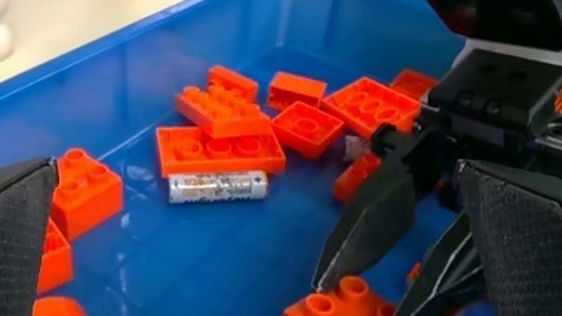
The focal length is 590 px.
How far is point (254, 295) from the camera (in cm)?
23.2
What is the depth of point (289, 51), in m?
0.405
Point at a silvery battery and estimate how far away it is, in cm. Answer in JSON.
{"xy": [209, 186], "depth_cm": 26.5}
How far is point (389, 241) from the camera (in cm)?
20.4
